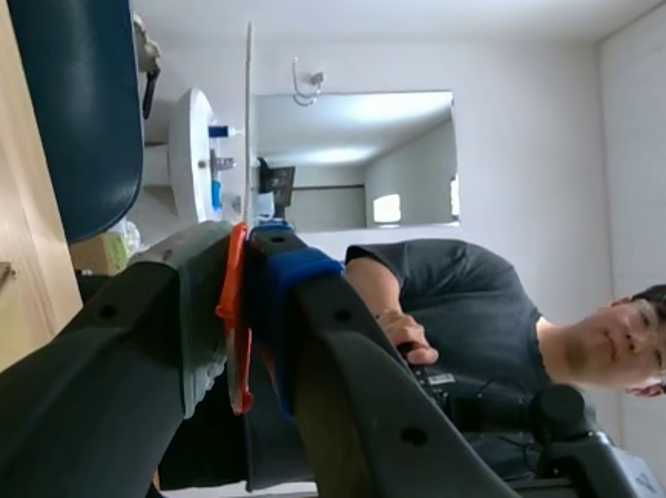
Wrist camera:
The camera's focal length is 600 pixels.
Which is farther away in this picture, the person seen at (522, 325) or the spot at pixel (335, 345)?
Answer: person seen at (522, 325)
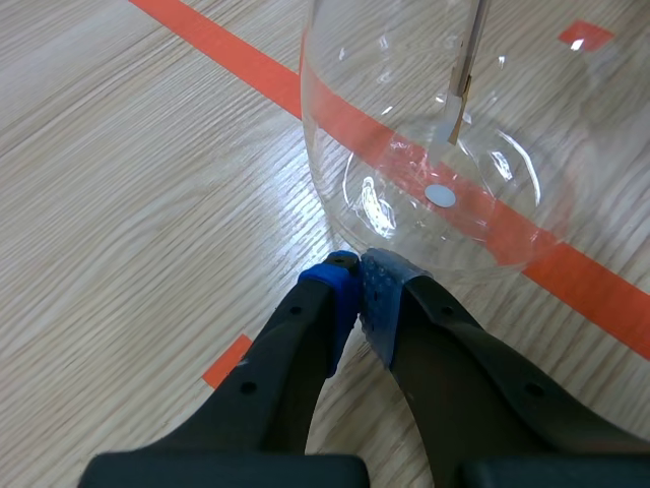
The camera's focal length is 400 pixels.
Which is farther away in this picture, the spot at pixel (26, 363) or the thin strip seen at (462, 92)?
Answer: spot at pixel (26, 363)
